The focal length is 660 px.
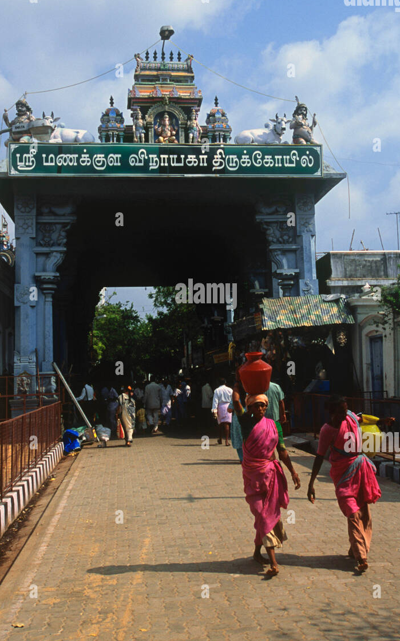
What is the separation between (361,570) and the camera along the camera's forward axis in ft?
18.8

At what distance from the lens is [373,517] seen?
805 centimetres

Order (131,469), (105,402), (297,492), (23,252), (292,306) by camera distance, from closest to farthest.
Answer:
(297,492) < (131,469) < (292,306) < (23,252) < (105,402)

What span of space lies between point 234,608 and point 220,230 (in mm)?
23584

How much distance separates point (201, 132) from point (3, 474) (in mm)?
21315

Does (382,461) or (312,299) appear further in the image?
(312,299)

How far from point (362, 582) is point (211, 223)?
2253 centimetres

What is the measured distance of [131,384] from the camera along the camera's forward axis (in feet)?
153

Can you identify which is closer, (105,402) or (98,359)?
(105,402)

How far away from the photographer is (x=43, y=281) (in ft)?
71.3

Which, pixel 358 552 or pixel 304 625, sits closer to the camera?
pixel 304 625

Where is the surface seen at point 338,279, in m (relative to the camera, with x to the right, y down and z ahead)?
(4.95, -1.46, 23.71)

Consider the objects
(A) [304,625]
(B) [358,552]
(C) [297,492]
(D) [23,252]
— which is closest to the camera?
(A) [304,625]

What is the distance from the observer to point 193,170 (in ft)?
71.0

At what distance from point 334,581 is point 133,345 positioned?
70.4 meters

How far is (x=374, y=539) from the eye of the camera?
6.92m

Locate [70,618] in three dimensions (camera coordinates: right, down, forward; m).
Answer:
(-0.95, 2.19, 4.88)

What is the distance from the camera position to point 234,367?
23.6 metres

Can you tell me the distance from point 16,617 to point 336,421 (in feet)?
10.6

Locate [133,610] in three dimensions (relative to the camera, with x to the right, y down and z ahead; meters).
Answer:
(-0.50, 2.17, 4.97)

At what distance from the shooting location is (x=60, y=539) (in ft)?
25.0

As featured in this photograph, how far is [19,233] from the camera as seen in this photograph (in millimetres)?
21778

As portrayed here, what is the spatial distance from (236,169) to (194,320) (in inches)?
1036
